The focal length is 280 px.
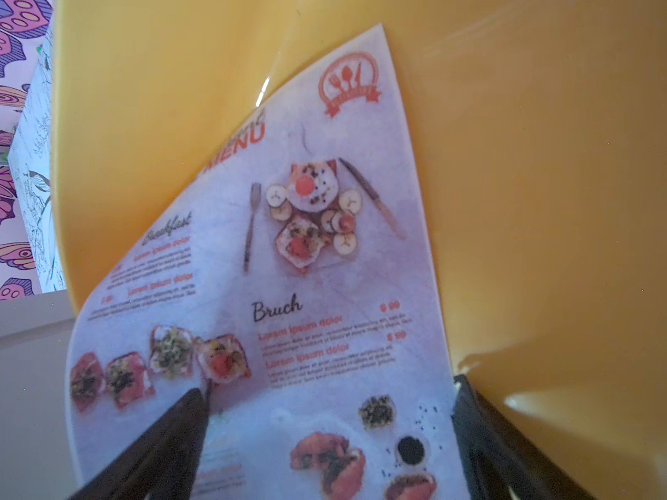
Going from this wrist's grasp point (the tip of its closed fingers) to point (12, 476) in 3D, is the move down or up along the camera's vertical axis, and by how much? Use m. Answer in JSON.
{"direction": "down", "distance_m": 0.075}

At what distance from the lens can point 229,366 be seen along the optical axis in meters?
0.10

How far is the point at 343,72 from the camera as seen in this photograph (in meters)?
0.10

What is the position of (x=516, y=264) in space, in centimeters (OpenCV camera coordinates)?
(5.3, 0.4, 8.3)

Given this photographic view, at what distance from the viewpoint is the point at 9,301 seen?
0.19 metres

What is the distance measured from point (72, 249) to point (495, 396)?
174 mm

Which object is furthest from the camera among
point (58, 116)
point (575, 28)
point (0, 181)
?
point (0, 181)

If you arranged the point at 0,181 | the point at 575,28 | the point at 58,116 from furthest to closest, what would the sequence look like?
1. the point at 0,181
2. the point at 58,116
3. the point at 575,28

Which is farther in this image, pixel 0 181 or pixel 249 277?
pixel 0 181

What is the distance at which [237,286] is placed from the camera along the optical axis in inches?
3.81

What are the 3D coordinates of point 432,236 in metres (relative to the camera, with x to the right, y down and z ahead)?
(0.033, -0.004, 0.095)

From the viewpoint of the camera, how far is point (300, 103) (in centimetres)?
10.2

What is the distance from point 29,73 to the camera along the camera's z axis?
40.4cm

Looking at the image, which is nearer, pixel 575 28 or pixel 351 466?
pixel 575 28

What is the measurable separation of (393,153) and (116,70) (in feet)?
0.31

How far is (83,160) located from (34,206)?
0.58 metres

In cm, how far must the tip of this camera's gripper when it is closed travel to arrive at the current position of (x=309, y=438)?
1.3

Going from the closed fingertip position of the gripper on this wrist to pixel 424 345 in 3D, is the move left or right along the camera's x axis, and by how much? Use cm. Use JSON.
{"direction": "right", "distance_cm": 3.2}

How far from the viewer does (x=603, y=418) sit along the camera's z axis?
7.8 centimetres

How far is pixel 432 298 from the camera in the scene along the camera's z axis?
0.10 m

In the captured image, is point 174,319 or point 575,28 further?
point 174,319

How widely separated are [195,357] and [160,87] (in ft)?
0.30

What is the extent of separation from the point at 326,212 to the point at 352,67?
0.157 ft

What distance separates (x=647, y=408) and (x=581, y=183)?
5.5 cm

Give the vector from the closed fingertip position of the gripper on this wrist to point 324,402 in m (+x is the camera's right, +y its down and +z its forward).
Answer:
(-0.002, 0.000, 0.002)

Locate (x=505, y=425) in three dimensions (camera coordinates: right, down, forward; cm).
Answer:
(4.5, 4.3, 7.6)

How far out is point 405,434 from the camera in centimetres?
9.7
